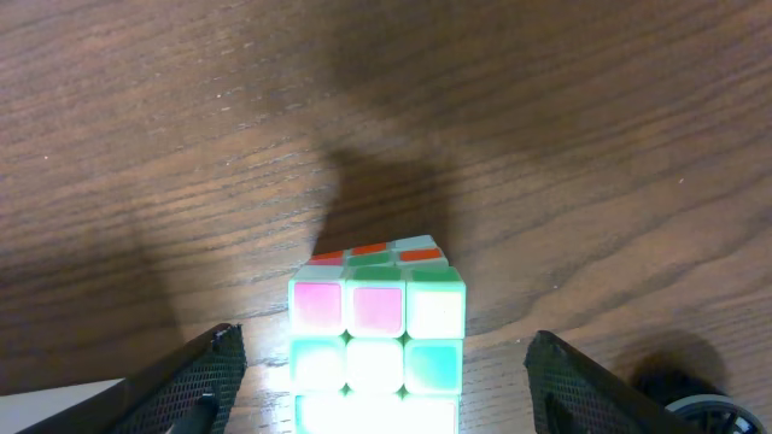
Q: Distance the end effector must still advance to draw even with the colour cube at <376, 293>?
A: Still 29 mm.
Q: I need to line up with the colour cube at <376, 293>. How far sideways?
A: 2 mm to the left, approximately.
